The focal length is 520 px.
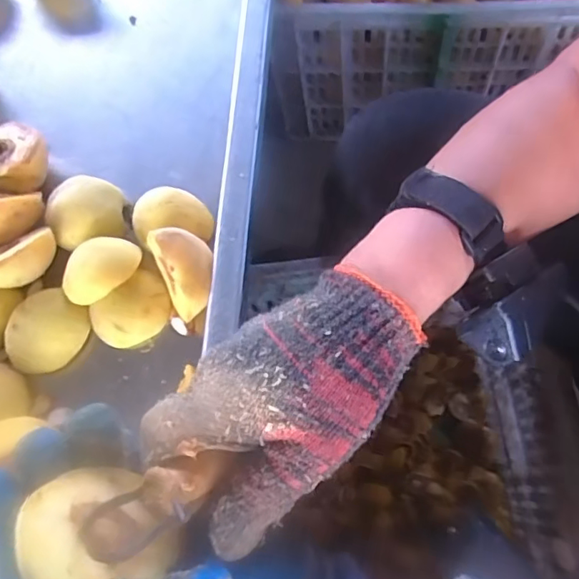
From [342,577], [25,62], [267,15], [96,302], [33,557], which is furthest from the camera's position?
[25,62]

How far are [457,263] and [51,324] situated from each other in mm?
285

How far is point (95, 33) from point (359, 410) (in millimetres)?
473

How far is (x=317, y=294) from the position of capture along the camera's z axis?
242 mm

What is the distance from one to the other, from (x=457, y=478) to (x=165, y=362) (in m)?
0.456

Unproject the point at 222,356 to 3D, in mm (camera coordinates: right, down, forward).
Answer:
(-28, 28, 224)

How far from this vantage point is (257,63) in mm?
398

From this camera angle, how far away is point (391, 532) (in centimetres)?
59.4

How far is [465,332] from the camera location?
250 mm

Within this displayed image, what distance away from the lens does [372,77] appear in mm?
758

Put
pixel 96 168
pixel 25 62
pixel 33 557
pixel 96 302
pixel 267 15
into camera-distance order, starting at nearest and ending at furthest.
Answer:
1. pixel 33 557
2. pixel 96 302
3. pixel 267 15
4. pixel 96 168
5. pixel 25 62

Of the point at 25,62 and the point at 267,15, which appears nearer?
the point at 267,15

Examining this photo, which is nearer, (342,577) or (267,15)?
(342,577)

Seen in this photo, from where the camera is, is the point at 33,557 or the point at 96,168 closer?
the point at 33,557

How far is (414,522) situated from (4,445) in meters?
0.458

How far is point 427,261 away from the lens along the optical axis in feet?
0.771

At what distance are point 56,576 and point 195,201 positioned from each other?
27.4 centimetres

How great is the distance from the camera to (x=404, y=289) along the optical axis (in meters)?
0.229

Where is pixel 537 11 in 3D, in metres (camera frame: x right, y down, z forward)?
(0.309, -0.347, 0.613)

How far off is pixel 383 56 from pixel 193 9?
0.321m

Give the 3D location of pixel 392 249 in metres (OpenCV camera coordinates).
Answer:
(0.049, -0.019, 0.238)

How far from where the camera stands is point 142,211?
0.397 metres

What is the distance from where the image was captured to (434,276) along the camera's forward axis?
23.5cm
